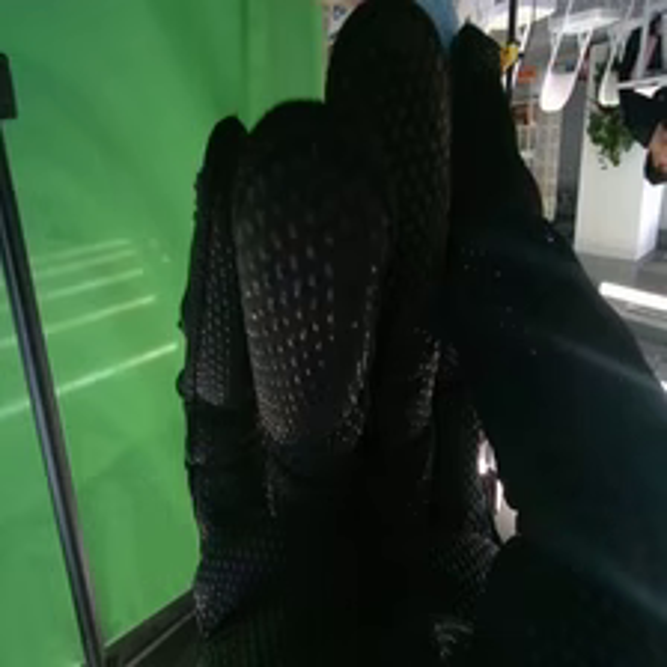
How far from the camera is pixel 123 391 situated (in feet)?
3.532

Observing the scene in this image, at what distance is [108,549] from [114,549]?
0.056 ft

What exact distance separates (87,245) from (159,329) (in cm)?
23.6

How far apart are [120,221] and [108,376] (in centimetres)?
27.8

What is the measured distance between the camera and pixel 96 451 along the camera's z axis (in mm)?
1063

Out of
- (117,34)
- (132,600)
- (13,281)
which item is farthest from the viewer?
(132,600)

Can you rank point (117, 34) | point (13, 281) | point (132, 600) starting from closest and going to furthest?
point (13, 281) < point (117, 34) < point (132, 600)

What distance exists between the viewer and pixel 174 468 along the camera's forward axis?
3.870 ft

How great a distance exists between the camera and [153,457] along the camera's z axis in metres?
1.143

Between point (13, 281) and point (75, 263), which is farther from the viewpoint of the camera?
point (75, 263)

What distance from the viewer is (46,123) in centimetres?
90.6

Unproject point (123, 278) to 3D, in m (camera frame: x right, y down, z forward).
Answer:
(-0.662, -0.093, 1.036)

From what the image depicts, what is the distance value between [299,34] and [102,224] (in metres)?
0.738

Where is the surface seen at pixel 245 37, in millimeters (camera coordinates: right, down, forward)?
(-306, -554, 1120)

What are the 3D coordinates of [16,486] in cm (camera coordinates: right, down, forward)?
(-94.2, 25.7, 98.2)

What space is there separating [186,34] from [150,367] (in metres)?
0.608

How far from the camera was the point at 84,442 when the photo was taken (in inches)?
41.09

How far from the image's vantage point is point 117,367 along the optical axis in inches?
41.75

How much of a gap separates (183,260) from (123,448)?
15.68 inches

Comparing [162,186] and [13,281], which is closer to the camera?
[13,281]

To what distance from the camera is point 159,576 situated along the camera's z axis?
3.963ft

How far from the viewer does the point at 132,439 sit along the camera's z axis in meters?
1.108

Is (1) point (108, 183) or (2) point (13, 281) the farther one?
(1) point (108, 183)
